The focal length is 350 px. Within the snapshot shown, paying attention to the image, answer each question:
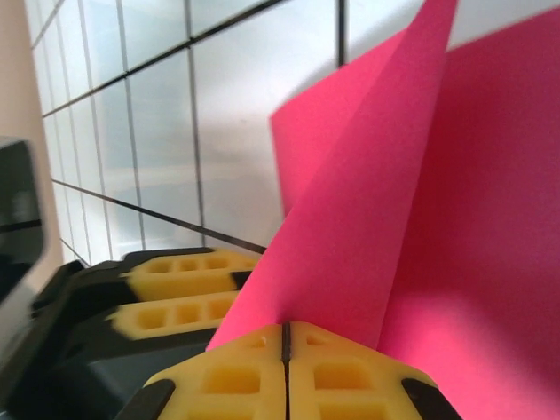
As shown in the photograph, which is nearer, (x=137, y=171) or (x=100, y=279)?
(x=100, y=279)

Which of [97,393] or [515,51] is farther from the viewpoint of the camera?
[97,393]

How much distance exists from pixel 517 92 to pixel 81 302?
0.15 m

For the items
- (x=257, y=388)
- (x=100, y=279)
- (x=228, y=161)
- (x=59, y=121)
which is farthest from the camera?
(x=59, y=121)

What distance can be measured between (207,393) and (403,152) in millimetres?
71

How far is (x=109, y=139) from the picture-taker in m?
0.31

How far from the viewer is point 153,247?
0.868 ft

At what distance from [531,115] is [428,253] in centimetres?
4.0

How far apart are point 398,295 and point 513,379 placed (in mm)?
33

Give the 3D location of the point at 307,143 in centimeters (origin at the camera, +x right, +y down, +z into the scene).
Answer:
(1.0, -2.4, 12.7)

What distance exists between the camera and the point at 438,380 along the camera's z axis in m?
0.10

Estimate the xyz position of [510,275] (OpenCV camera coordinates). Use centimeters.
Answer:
(5.4, 1.5, 8.1)

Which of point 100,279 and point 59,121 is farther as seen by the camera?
point 59,121

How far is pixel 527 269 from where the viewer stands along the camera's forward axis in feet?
0.26

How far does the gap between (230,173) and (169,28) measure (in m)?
0.10

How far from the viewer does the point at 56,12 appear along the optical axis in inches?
15.34

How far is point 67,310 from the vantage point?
12.4 centimetres

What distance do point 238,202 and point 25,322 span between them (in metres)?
0.10

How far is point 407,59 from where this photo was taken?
3.48 inches

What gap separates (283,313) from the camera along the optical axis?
93 mm

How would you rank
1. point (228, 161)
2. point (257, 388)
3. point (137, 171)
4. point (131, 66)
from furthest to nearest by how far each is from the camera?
point (137, 171) → point (131, 66) → point (228, 161) → point (257, 388)

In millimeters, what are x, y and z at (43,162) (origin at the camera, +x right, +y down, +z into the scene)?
(-403, -80, 591)

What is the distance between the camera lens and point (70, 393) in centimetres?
10.3
